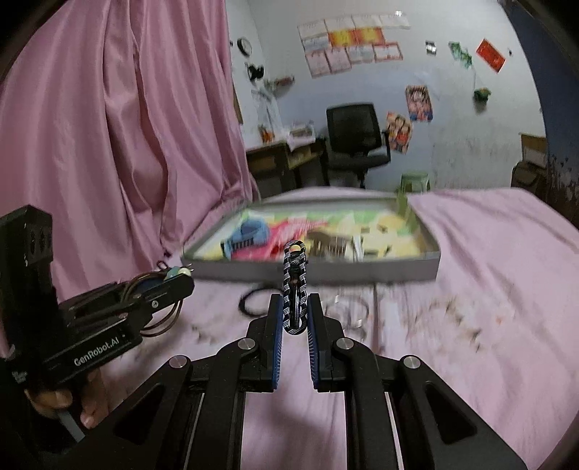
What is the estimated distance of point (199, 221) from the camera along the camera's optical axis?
850 mm

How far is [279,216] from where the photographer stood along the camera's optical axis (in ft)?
1.546

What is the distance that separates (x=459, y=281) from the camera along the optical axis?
0.648ft

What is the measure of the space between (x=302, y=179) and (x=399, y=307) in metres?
2.161

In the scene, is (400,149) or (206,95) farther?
(400,149)

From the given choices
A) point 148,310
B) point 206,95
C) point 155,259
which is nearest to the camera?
point 148,310

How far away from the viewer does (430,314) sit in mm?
170

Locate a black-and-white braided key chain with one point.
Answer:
[295,278]

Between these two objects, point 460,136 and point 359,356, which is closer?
point 359,356

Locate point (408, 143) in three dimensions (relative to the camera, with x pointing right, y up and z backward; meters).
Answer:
(1.097, 0.940, -1.729)

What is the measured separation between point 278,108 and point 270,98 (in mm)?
175

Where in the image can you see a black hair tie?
(251, 303)

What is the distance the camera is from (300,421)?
0.376ft

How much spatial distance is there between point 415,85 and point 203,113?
187.5 cm

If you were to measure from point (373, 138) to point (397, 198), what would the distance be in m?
1.566

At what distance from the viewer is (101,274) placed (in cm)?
41.8

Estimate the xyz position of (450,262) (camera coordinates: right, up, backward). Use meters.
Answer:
(0.209, -0.024, -0.236)

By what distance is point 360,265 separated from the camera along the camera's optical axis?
8.89 inches

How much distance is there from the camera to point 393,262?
0.216 metres
